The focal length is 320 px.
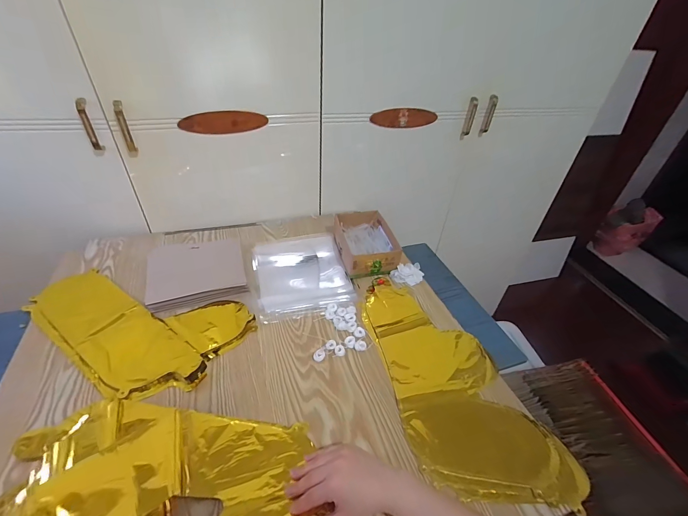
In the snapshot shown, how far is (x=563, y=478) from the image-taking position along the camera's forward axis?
47.0 cm

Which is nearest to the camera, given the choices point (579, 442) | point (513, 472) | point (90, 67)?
point (513, 472)

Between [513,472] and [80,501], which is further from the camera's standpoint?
[513,472]

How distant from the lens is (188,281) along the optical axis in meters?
0.69

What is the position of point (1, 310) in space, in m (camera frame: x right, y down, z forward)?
(-0.956, 0.146, 0.893)

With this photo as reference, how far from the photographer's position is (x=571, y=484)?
0.47 meters

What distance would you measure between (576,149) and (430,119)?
748 millimetres

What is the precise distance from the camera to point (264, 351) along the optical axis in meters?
0.60

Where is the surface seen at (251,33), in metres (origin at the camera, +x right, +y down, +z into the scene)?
(-0.190, -0.460, 0.655)

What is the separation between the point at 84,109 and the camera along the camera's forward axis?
0.66 m

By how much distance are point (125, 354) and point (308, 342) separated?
12.64 inches

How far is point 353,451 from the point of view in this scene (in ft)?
1.40

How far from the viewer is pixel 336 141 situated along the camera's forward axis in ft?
3.69

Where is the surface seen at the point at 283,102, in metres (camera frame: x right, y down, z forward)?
(-0.145, -0.370, 0.762)

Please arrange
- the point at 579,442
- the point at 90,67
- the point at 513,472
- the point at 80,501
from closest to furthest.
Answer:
the point at 80,501 → the point at 513,472 → the point at 90,67 → the point at 579,442

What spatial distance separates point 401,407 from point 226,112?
717 millimetres

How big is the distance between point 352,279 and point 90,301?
0.55m

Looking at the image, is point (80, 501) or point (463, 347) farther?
point (463, 347)

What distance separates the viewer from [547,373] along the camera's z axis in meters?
0.92

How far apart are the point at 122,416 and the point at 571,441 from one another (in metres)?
1.01

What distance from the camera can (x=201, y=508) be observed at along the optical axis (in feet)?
1.34

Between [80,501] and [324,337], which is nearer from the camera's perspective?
[80,501]

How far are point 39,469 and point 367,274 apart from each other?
2.074ft
